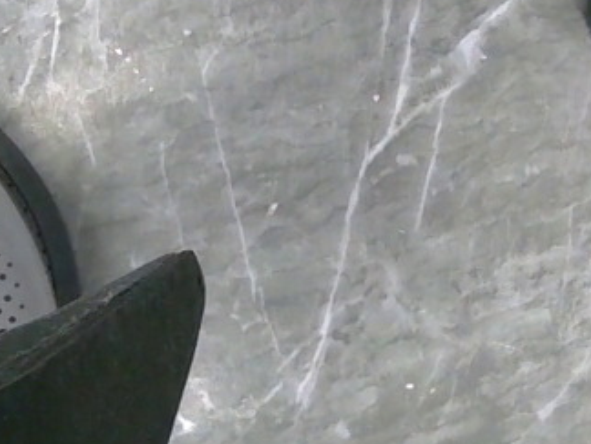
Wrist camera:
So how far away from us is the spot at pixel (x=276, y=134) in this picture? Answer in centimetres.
32.4 centimetres
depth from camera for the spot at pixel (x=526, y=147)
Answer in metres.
0.342 metres
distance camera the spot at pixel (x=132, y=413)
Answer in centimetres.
12.5 centimetres
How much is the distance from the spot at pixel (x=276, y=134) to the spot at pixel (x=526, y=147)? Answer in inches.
4.4 inches
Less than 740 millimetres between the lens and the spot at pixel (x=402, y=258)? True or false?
True
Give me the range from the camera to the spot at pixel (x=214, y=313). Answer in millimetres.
329 millimetres
